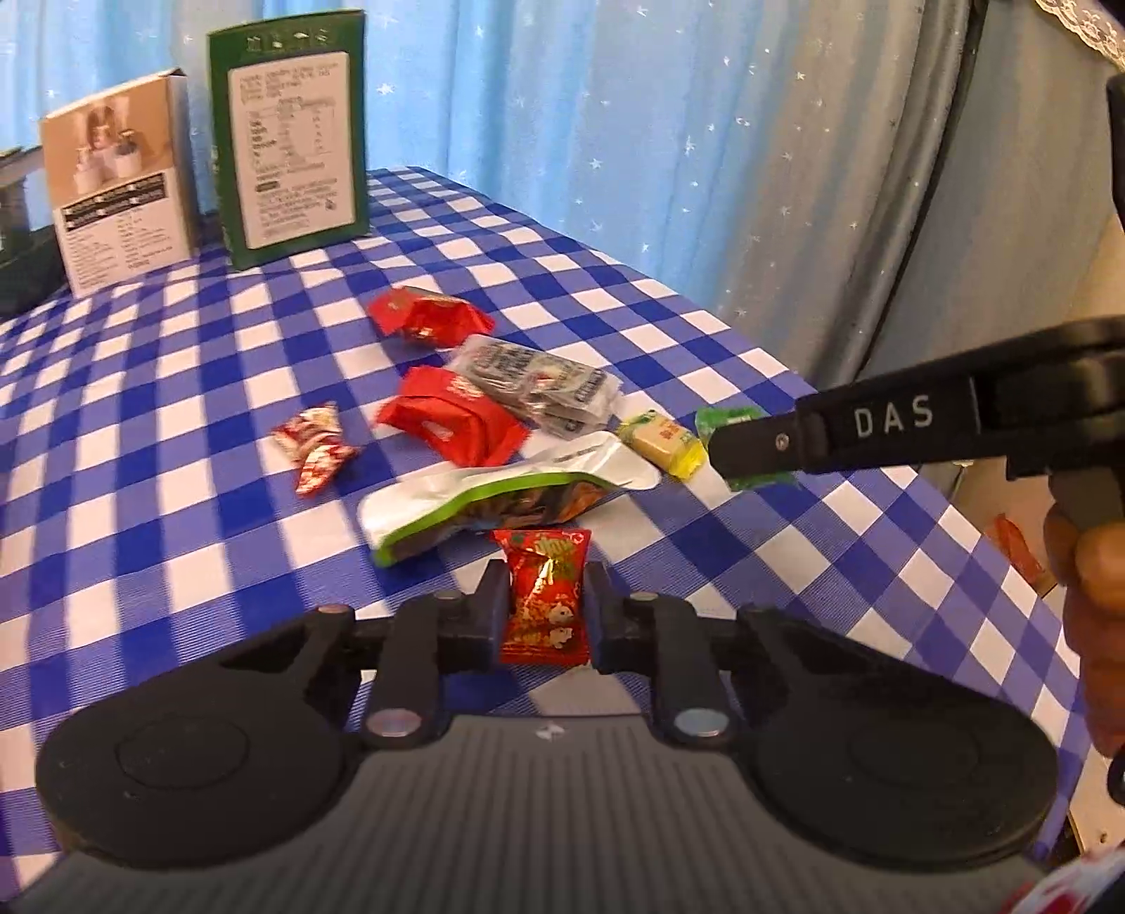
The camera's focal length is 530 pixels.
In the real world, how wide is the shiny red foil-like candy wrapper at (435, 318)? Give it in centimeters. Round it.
3cm

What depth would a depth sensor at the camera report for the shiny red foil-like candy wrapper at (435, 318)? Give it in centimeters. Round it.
29cm

